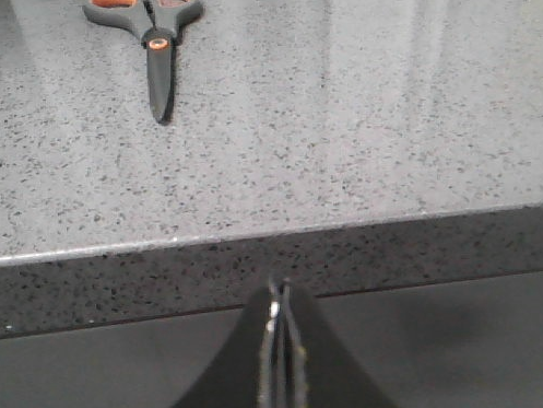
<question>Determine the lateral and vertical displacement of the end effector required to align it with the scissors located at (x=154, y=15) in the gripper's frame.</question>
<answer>8.4 centimetres left / 4.6 centimetres up</answer>
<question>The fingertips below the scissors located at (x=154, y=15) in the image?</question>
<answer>yes</answer>
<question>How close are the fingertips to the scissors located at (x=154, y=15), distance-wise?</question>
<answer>~30.3 centimetres</answer>
